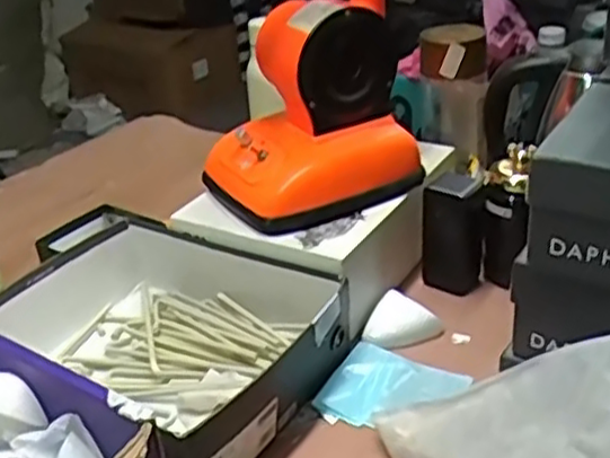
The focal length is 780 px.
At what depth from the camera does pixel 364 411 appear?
0.730 metres

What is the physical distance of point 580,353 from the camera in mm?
556

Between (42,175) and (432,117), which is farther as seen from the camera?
(42,175)

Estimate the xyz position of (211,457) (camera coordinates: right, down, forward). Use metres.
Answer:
(-0.075, 0.182, 0.621)

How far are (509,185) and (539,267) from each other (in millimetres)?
254

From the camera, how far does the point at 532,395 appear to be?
57.7 centimetres

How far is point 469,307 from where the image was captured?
0.874m

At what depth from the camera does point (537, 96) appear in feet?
3.174

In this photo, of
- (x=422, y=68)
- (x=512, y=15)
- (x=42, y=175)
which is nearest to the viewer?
(x=422, y=68)

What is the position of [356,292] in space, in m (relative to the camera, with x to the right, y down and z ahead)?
(0.053, 0.066, 0.804)

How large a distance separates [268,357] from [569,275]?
316 mm

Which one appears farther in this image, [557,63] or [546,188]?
[557,63]

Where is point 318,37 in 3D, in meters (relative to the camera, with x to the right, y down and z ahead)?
(0.013, -0.189, 0.772)

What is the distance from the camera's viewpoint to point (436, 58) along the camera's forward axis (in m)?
0.954

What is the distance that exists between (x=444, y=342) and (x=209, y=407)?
25.5cm

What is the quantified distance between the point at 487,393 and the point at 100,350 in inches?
16.69

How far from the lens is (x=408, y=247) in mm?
873

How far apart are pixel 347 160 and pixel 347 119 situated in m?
0.048

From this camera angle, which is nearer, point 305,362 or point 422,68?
point 305,362

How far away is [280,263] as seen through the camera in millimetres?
799

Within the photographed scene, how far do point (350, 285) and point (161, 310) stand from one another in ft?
0.739

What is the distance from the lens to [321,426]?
28.47 inches

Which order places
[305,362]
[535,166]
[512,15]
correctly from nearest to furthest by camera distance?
[535,166], [305,362], [512,15]
